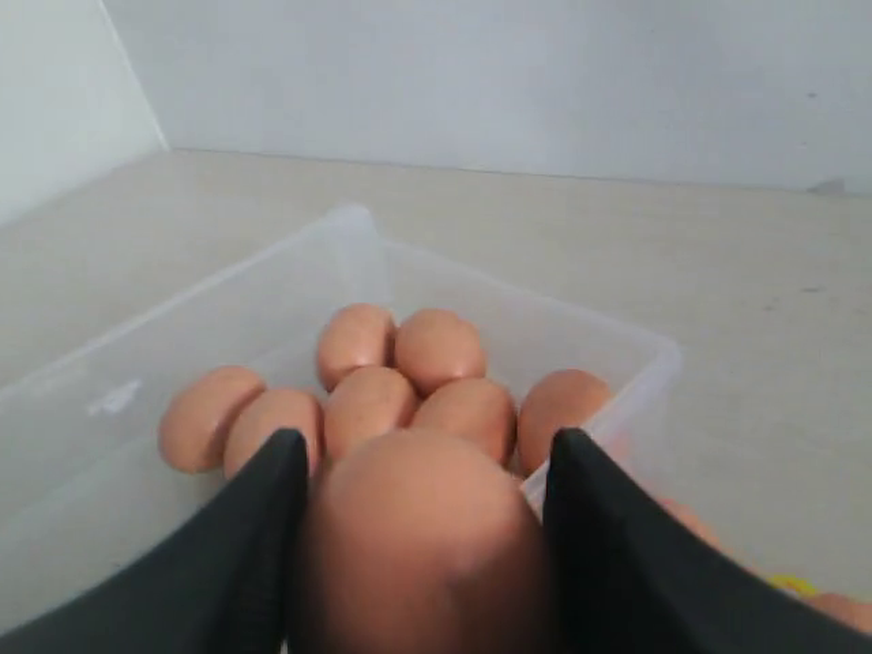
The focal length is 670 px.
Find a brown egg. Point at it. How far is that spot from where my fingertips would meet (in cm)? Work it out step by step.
Where the fingertips would meet: at (430, 477), depth ≈ 12.0 cm
Brown egg: at (200, 414), depth ≈ 31.8 cm
Forward = object depth - fingertip depth = 31.8 - 12.0 = 19.8 cm
Right of the fingertips ≈ -10.9 cm
Down from the fingertips ≈ 2.3 cm
Straight-line distance = √(forward² + right² + down²) = √(19.8² + (-10.9)² + 2.3²) = 22.7 cm
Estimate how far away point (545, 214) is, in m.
0.522
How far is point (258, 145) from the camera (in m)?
0.791
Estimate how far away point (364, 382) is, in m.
0.310
